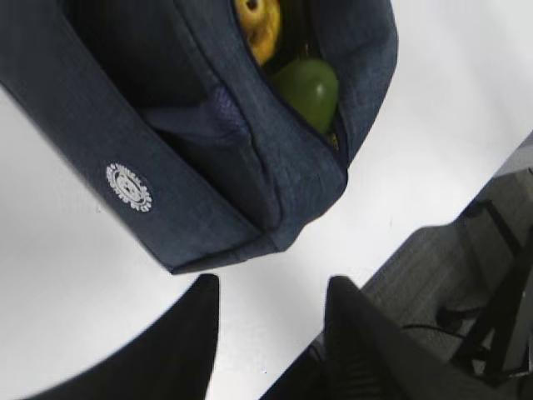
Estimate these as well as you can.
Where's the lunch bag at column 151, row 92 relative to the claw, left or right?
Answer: left
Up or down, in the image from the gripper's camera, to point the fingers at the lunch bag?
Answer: up
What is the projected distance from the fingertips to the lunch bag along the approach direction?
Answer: 8.5 cm
